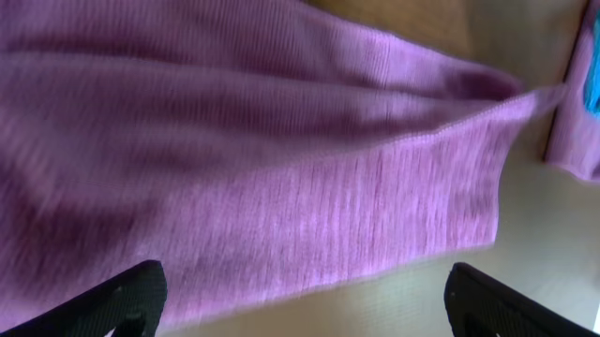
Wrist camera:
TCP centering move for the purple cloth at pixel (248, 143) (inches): left: 0.9 and up: 0.8
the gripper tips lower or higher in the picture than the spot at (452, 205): lower
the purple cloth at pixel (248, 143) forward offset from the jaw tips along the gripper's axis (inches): 2.3
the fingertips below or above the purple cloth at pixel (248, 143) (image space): below
